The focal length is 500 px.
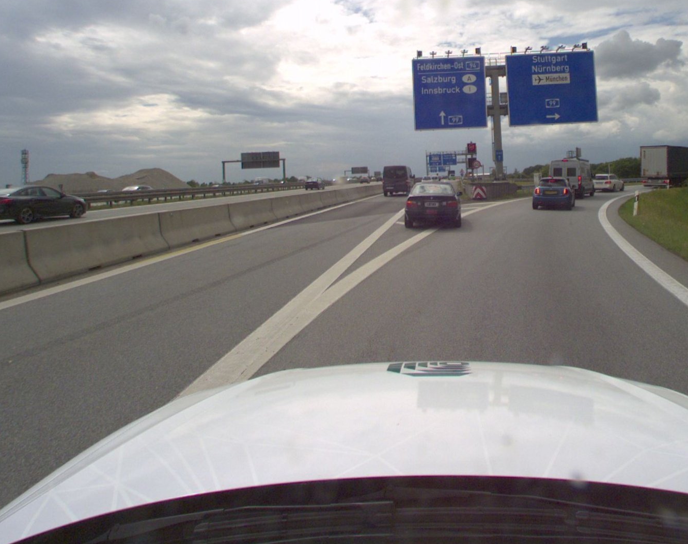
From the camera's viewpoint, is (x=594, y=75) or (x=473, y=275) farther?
(x=594, y=75)

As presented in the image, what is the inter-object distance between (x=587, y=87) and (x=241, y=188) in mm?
32535

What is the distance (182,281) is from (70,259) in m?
2.26

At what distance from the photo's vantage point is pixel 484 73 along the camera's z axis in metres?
36.0

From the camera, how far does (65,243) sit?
9.11 m

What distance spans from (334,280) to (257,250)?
393cm

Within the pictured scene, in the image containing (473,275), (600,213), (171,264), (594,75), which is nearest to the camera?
(473,275)

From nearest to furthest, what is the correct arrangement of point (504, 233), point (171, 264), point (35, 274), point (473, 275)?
point (473, 275), point (35, 274), point (171, 264), point (504, 233)

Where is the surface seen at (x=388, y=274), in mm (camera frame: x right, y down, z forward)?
(735, 22, 7947)

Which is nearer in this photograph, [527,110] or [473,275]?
[473,275]

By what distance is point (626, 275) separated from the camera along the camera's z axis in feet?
23.4

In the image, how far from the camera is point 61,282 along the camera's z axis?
855 cm

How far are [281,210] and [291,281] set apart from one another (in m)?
12.0

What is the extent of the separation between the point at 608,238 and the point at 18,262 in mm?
11332

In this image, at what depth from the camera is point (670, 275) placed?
696cm

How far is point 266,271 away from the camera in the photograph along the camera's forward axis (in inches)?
339

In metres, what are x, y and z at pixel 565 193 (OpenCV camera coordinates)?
(9.64, -3.20, 20.38)

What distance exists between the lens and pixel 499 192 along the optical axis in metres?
30.4

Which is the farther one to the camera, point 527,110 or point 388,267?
point 527,110

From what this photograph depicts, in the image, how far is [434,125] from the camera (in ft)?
123

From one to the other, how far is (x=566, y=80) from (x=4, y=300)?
3792 centimetres

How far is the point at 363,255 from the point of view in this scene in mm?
9810

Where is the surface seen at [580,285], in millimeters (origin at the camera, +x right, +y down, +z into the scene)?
(3203, 217, 6506)
